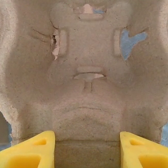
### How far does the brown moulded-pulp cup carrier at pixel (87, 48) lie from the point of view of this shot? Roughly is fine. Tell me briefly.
Somewhere near 130 mm.

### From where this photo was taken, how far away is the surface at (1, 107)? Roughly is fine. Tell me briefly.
Looks like 97 mm.

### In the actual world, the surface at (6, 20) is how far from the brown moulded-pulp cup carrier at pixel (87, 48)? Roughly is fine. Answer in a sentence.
I'd say 53 mm.

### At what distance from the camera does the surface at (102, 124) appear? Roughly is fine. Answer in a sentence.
The camera is 92 mm from the surface at (102, 124).

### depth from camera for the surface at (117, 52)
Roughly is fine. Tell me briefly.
Roughly 129 mm.

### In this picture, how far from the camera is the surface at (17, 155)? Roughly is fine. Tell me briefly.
Around 73 mm.

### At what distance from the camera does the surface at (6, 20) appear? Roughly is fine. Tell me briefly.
Close to 98 mm.

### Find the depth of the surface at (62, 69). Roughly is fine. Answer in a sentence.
It's 131 mm away.

